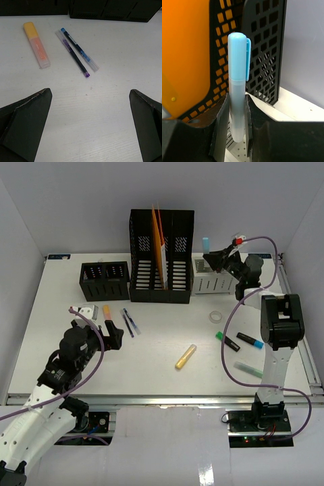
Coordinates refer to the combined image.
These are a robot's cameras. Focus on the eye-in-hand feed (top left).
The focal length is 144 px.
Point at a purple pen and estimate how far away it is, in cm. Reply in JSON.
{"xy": [74, 58], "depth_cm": 35.2}
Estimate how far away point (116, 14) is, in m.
0.404
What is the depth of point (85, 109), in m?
0.324
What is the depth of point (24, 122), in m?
0.096
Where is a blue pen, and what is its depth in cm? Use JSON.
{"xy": [77, 46], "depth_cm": 36.0}
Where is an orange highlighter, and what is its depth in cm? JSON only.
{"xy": [37, 49], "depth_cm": 32.5}
